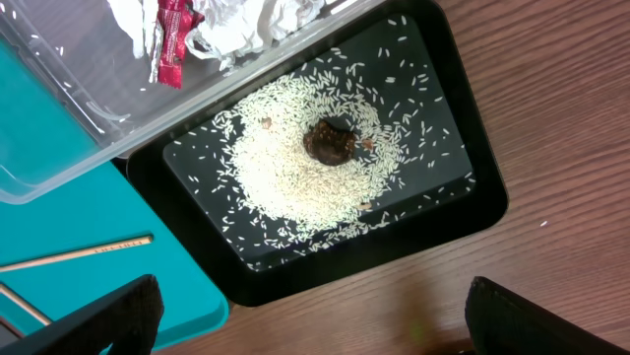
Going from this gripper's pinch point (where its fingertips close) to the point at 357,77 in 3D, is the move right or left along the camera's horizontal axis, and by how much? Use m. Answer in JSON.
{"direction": "right", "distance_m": 0.036}

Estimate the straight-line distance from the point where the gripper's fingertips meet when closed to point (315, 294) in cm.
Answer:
28.5

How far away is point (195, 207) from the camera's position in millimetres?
320

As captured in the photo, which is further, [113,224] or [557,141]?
[113,224]

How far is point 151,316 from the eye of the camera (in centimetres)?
9.0

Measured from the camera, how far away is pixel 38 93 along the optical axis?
11.19 inches

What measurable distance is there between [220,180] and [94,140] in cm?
11.8

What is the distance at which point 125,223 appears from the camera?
0.342 metres

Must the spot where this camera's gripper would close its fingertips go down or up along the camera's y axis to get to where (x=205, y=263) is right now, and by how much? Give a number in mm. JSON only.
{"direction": "down", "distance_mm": 53}

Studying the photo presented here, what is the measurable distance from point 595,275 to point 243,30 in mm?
389

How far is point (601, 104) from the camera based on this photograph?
0.801 feet

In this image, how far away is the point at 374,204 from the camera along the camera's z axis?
29.9 cm

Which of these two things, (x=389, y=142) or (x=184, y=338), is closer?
(x=389, y=142)

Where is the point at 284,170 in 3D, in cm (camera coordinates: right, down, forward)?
(-2.5, -0.6, 29.2)

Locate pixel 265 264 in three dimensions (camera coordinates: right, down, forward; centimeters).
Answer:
(-5.1, 9.7, 34.9)

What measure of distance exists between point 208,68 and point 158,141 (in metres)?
0.087

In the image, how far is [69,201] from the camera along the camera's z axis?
0.337 m

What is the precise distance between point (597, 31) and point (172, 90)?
1.060 feet

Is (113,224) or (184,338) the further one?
(184,338)

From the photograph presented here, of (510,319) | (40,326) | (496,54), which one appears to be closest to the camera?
(510,319)

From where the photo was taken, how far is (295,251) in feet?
1.102

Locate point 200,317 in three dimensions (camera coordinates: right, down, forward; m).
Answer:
(-0.140, 0.175, 0.396)

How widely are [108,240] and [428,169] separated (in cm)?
34.7

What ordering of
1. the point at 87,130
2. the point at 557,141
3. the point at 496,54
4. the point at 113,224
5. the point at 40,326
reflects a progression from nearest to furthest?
the point at 496,54
the point at 557,141
the point at 87,130
the point at 113,224
the point at 40,326

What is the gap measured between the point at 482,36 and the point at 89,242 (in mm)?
437

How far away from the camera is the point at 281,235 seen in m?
0.327

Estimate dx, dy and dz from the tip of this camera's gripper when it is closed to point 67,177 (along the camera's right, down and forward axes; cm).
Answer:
(-15.7, -3.4, 10.9)
